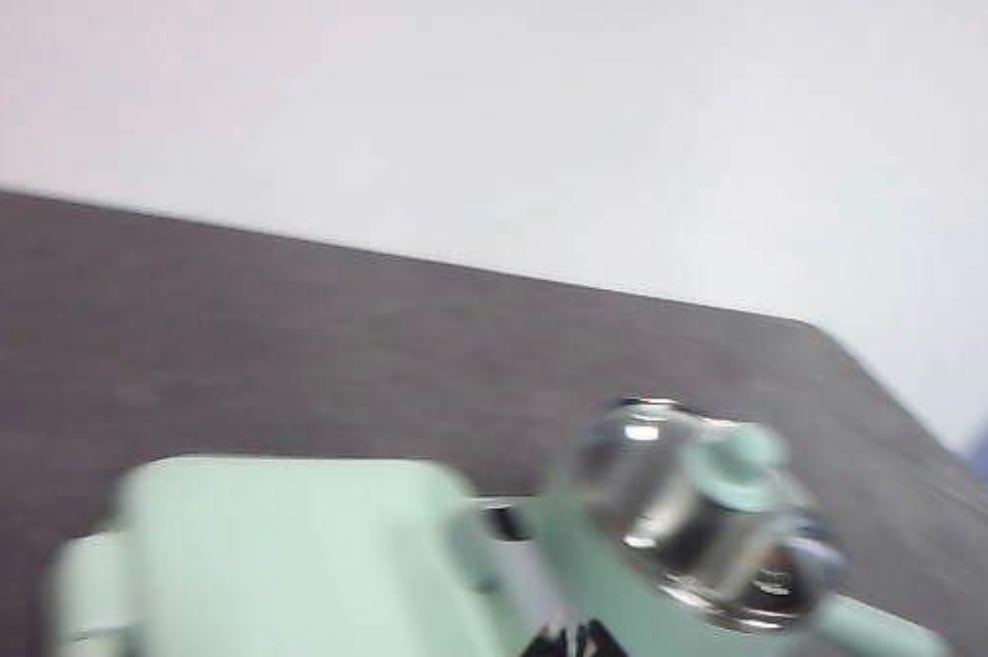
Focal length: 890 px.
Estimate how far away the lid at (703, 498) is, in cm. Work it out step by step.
Physical size ≈ 14.7 cm
Edges: (612, 408), (813, 608)
Size in the image = √((813 - 612)² + (608 - 408)²) = 284 px
Depth = focal length · physical size / size in the image = 890 · 14.7 / 284 = 46.1 cm
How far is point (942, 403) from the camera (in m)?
1.497
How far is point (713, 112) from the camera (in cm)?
88.6
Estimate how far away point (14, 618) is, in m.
0.404
